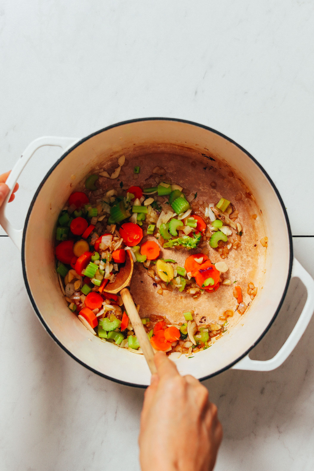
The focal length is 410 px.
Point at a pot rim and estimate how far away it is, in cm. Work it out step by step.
Location: (136, 121)
Opposite edges: (21, 255), (291, 234)
Size in the image = sqrt((291 - 21)^2 + (255 - 234)^2) = 271 px
Actual size: about 25.9 cm
Depth = focal length * actual size / size in the image = 410 * 25.9 / 271 = 39.2 cm
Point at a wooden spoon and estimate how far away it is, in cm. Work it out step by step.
Location: (132, 308)
Opposite edges: (126, 251), (152, 373)
Size in the image = sqrt((152 - 126)^2 + (373 - 251)^2) = 125 px
Actual size: about 13.5 cm
Depth = focal length * actual size / size in the image = 410 * 13.5 / 125 = 44.3 cm
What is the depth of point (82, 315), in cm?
45.5
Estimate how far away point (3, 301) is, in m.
0.476
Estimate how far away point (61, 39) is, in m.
0.479
